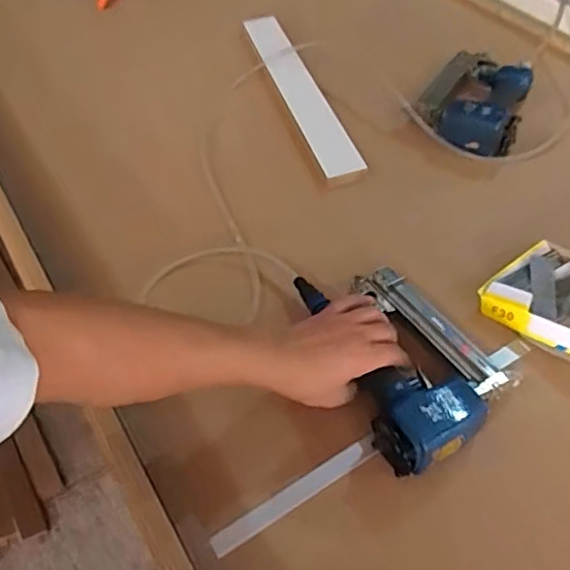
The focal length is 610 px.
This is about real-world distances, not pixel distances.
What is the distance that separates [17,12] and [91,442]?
123.8 centimetres

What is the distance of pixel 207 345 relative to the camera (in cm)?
51.8

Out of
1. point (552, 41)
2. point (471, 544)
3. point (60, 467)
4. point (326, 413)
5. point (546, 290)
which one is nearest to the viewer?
point (471, 544)

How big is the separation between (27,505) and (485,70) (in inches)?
56.09

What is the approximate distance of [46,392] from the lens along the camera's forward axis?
45.6 cm

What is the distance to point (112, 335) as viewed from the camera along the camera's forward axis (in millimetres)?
468

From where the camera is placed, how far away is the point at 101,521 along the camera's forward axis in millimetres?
1486

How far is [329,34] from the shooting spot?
1506mm

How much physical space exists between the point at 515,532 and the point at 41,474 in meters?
1.32

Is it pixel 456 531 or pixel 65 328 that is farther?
pixel 456 531

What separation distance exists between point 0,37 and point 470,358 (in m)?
1.74

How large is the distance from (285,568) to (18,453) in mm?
1227

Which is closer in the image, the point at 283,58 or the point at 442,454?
the point at 442,454

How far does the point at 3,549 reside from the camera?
1443 mm

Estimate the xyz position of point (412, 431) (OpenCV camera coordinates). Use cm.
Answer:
(12.0, 13.8, 57.0)

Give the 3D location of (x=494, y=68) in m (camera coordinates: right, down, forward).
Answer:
(0.343, -0.354, 0.991)

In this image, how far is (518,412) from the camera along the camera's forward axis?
634 mm

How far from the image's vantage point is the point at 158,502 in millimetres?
576

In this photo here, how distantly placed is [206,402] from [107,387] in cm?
20.2

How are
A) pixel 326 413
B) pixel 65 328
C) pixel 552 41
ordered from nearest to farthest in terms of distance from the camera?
pixel 65 328
pixel 326 413
pixel 552 41

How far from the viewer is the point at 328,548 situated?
22.72 inches

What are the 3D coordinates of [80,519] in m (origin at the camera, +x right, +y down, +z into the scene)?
(-0.506, 0.579, 1.492)

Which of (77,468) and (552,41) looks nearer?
(552,41)
